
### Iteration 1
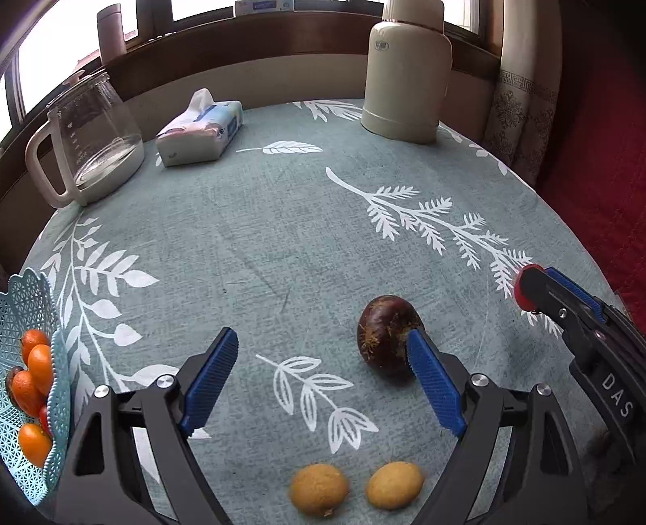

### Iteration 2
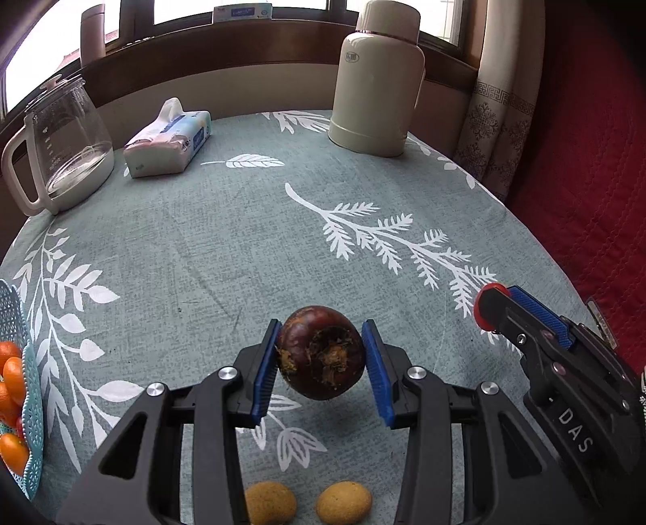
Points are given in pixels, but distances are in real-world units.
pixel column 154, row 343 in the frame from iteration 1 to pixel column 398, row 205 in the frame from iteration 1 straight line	22.6 centimetres
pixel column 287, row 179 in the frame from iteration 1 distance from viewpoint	23.4 centimetres
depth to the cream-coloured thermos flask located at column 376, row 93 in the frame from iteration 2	26.8 centimetres
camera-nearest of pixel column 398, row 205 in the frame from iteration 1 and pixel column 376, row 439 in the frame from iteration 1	Pixel column 376, row 439 in the frame from iteration 1
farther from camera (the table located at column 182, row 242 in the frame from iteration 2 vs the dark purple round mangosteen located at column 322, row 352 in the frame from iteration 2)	The table
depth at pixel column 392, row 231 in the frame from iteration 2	22.1 centimetres
